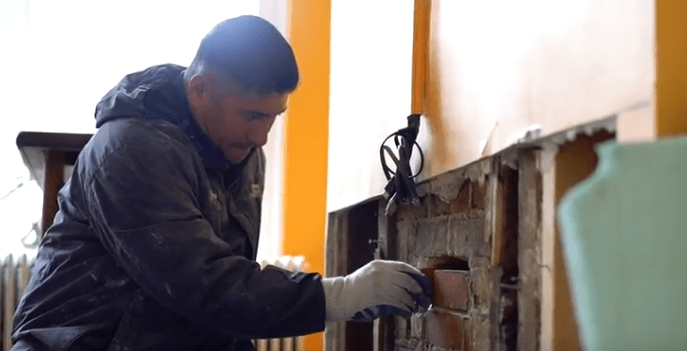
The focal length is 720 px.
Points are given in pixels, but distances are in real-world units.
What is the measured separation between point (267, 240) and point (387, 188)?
171 centimetres

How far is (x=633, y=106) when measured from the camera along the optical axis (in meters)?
0.73

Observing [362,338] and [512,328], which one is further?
[362,338]

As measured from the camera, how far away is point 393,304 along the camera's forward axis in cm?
131

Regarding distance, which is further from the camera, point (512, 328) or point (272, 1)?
point (272, 1)

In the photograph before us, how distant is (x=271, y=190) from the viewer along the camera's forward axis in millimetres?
3203

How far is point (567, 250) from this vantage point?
0.56 metres

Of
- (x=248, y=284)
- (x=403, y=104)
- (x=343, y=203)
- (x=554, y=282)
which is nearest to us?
(x=554, y=282)

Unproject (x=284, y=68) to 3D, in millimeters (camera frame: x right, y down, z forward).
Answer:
(-118, -216, 1443)

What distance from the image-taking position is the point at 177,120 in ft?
4.83

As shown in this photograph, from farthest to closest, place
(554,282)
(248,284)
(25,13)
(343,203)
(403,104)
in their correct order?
(25,13) → (343,203) → (403,104) → (248,284) → (554,282)

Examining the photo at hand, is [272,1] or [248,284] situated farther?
[272,1]

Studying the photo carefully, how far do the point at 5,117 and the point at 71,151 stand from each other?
131cm

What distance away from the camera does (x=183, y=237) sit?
125 centimetres

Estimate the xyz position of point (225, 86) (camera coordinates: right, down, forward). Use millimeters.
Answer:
(-236, -177, 1438)

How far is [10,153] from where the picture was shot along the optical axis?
308 centimetres

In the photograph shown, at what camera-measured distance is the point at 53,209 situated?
2.01 metres

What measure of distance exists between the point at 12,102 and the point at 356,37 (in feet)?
5.53

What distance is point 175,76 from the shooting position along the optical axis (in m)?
1.51

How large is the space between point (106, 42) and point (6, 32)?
0.43 meters

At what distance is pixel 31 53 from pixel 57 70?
134 mm

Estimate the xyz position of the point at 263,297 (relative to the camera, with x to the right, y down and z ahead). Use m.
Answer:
(-0.14, 0.21, 1.25)

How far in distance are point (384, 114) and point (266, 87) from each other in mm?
444
